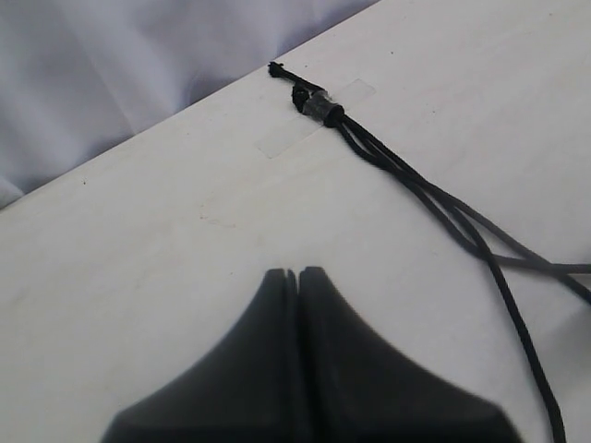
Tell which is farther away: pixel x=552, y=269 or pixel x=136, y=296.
pixel x=136, y=296
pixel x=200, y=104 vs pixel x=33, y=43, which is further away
pixel x=200, y=104
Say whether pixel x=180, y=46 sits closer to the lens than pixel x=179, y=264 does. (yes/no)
no
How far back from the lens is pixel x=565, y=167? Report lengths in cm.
38.7 centimetres
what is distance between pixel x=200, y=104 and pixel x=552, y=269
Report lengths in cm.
38.6 centimetres
